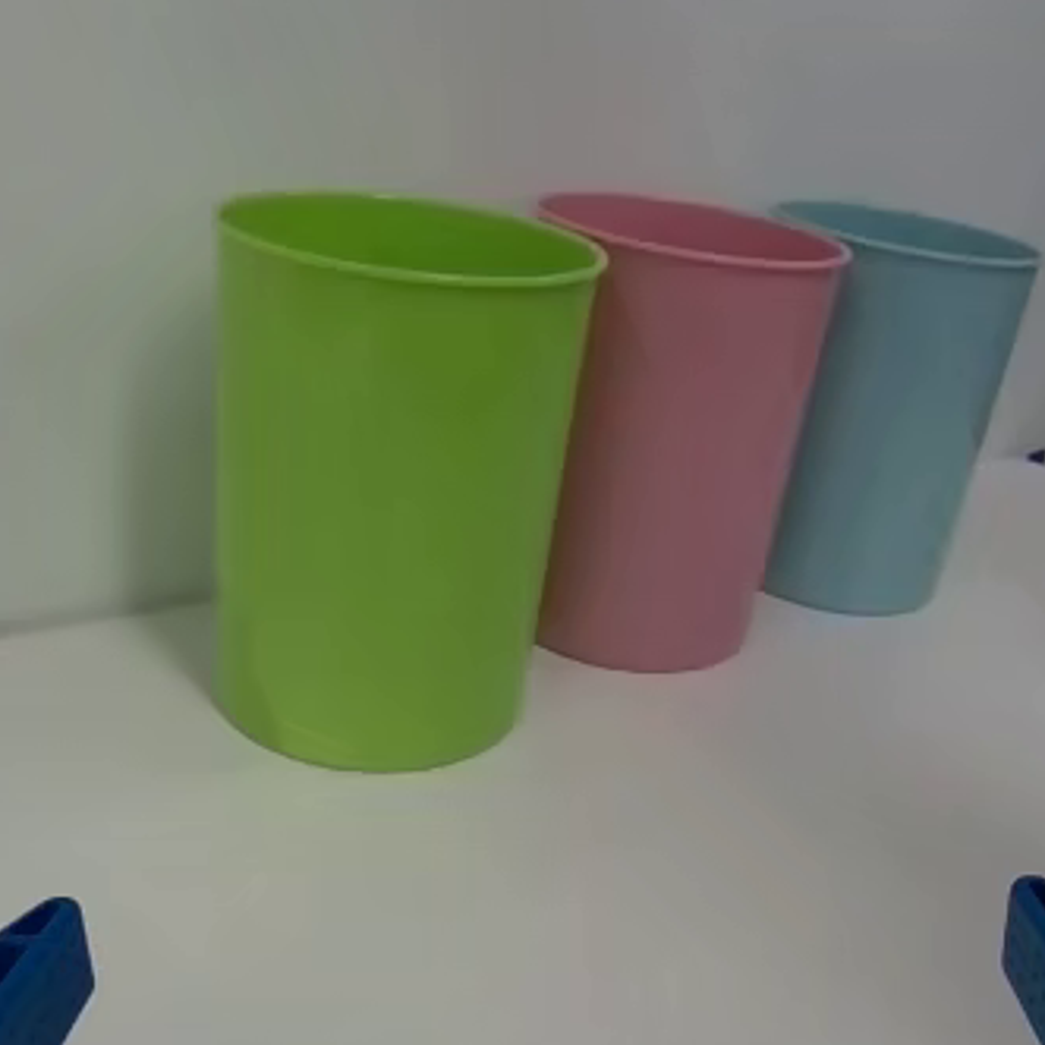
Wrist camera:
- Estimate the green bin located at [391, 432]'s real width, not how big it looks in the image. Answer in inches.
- 5 in.
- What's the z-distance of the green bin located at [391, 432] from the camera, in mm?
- 453 mm.
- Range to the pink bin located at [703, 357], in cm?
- 56 cm.
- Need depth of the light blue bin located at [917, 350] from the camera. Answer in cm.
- 66 cm.
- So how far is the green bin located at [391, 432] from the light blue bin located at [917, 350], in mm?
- 338 mm.
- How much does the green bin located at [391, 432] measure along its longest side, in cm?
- 26 cm.
